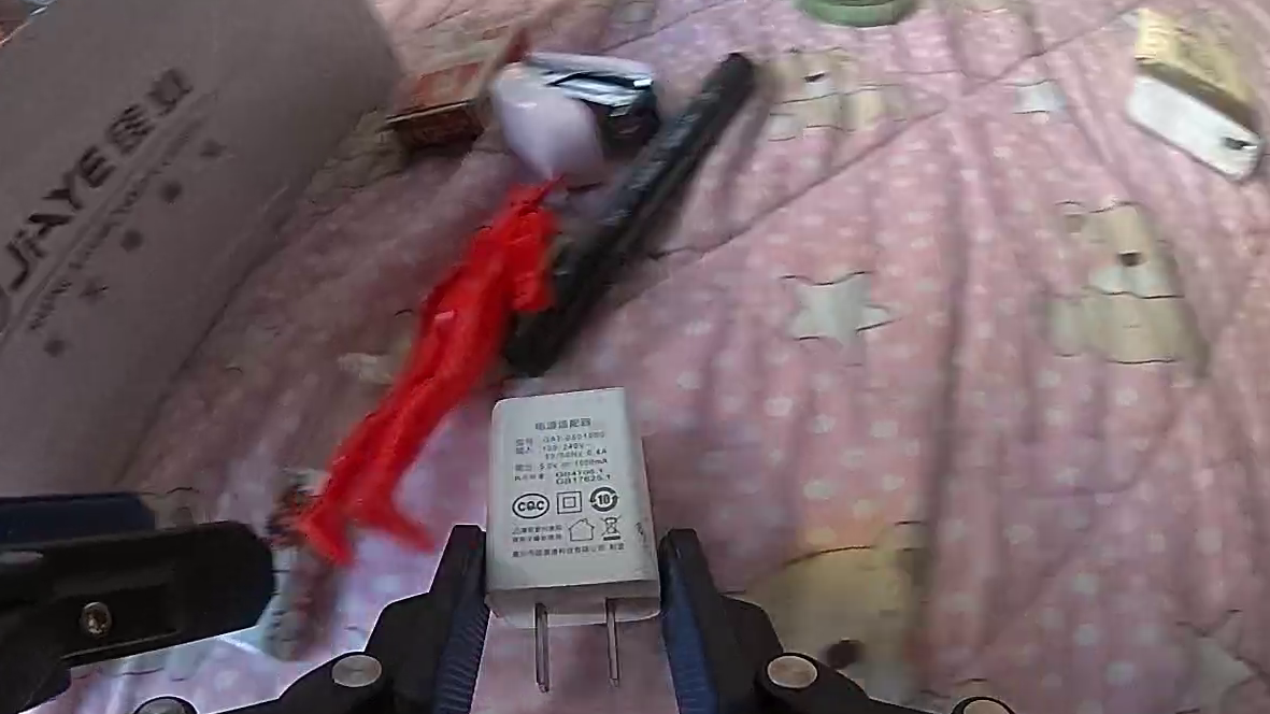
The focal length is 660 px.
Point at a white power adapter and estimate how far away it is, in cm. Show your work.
Pixel: (569, 493)
Edge pixels: (487, 548), (653, 531)
Size in pixels = sqrt((653 - 487)^2 + (548 - 531)^2) = 167 px
Real size ≈ 2.9 cm
Depth = focal length * real size / size in pixels = 660 * 2.9 / 167 = 11.5 cm
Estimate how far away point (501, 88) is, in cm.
20.6
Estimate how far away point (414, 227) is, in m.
0.197
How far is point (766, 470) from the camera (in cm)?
13.3
